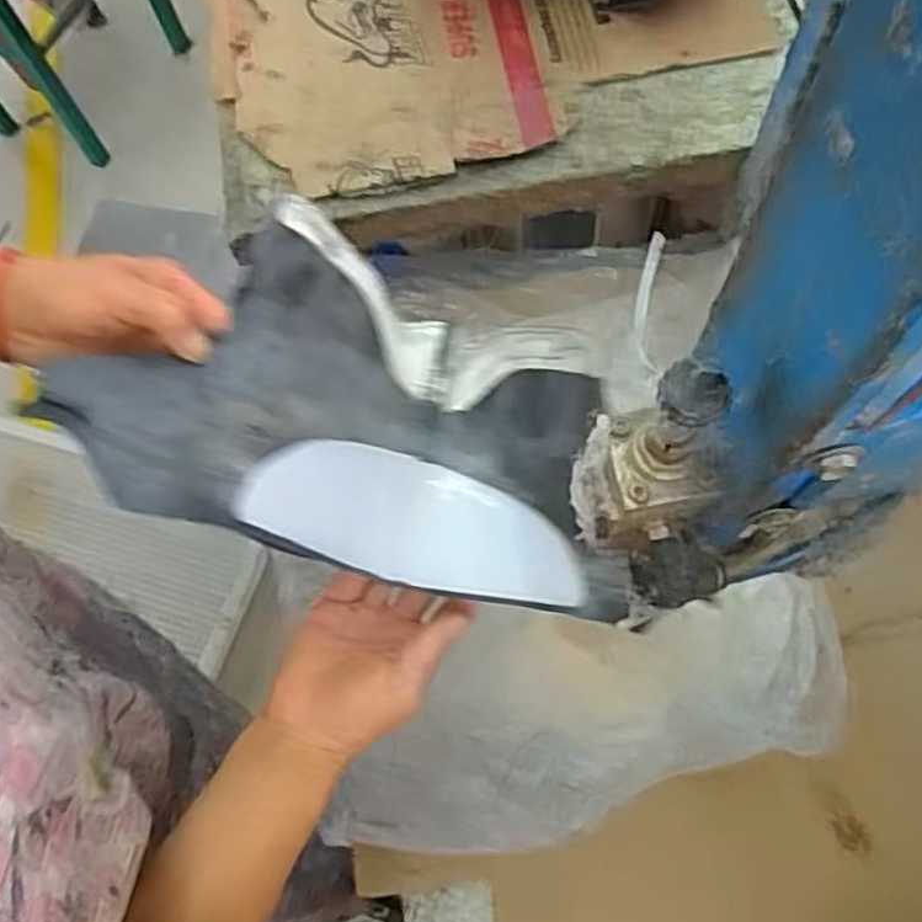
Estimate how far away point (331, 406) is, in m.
0.438
